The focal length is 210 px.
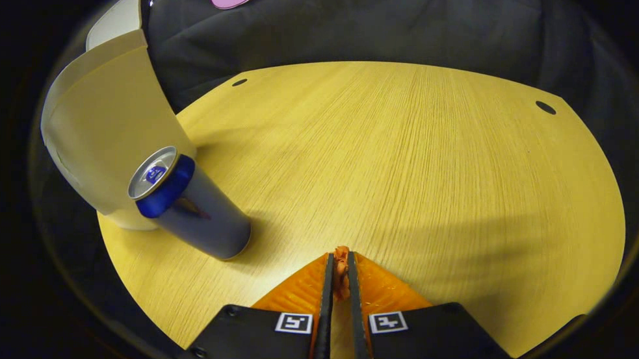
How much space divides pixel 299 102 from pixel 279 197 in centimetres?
24.9

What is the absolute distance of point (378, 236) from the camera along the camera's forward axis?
165mm

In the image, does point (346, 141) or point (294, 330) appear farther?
point (346, 141)

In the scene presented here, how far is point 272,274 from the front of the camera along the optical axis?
0.159 meters

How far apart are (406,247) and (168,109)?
33.9cm

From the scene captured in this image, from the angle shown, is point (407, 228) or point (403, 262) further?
point (407, 228)

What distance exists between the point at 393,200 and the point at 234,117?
363 mm

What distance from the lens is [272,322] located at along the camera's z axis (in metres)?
0.064

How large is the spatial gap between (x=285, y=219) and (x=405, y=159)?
5.74 inches

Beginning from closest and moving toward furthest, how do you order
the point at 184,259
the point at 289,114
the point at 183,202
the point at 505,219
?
the point at 183,202 → the point at 505,219 → the point at 184,259 → the point at 289,114

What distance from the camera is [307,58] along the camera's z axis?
612 millimetres

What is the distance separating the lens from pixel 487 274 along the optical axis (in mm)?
113

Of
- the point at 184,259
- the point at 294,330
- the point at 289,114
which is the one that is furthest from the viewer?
the point at 289,114

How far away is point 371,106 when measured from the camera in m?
0.323

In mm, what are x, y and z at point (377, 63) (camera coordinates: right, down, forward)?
(154, -373, 505)

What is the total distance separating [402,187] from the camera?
196mm

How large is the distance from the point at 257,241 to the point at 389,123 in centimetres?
24.0

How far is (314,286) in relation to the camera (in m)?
0.102

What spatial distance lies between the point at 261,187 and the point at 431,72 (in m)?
0.500

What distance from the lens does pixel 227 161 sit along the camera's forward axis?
0.934ft

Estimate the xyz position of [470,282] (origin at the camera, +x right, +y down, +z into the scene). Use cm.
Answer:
(11.3, 8.9, 11.5)

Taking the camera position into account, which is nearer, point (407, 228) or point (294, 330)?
point (294, 330)

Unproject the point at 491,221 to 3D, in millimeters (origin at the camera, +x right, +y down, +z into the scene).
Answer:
(155, 42, 145)
